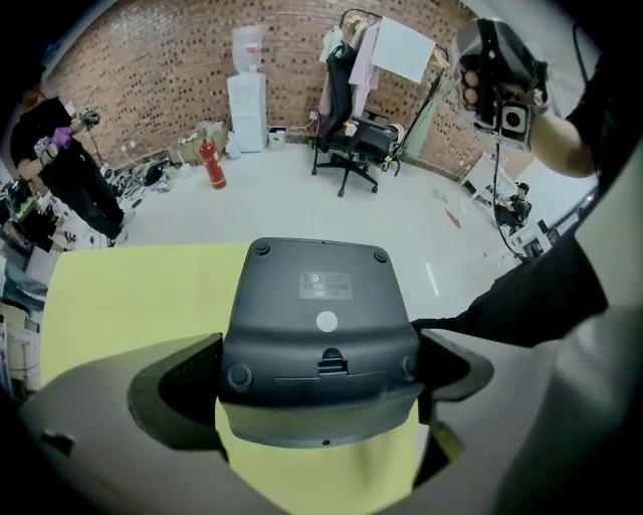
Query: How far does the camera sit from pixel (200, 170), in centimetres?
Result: 123.3
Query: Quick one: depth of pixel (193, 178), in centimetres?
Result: 117.5
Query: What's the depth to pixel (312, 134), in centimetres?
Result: 158.6
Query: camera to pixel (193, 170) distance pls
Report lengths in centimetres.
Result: 122.2
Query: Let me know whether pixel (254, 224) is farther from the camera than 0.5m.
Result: yes
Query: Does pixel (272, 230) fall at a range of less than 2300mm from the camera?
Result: yes
